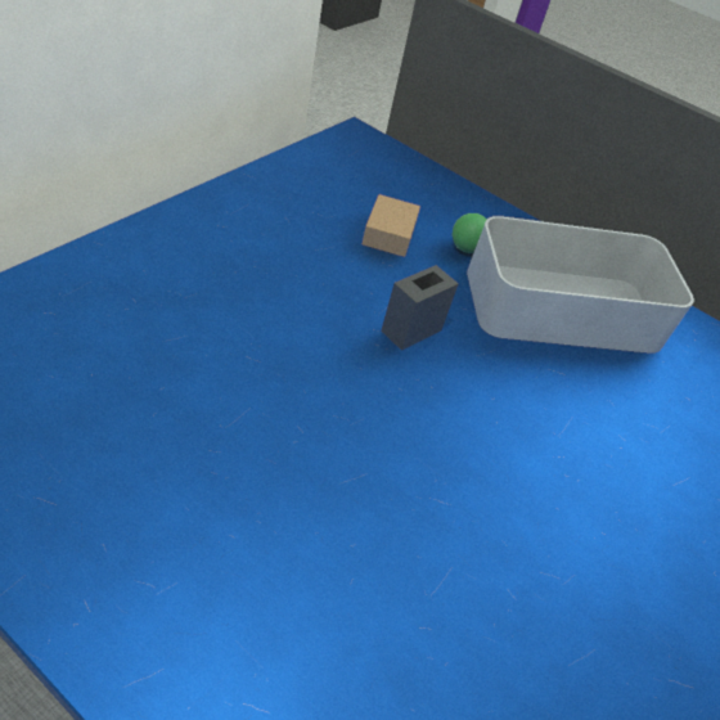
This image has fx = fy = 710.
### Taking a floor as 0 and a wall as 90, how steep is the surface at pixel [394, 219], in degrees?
0°

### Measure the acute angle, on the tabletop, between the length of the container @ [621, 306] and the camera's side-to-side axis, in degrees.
2°

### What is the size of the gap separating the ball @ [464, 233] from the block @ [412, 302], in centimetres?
14.3 cm

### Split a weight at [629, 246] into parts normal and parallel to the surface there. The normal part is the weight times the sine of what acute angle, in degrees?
0°

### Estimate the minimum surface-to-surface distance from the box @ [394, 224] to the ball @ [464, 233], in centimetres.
5.4 cm

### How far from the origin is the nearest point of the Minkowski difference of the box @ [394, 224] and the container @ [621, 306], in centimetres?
9.1 cm

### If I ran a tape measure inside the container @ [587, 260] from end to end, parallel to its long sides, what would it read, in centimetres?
25.6 cm

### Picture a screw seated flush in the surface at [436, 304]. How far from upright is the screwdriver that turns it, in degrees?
90°

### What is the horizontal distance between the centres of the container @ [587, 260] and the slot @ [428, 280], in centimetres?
23.5 cm

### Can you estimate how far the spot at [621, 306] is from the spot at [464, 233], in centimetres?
23.8 cm

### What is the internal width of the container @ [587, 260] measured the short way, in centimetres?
14.4 cm

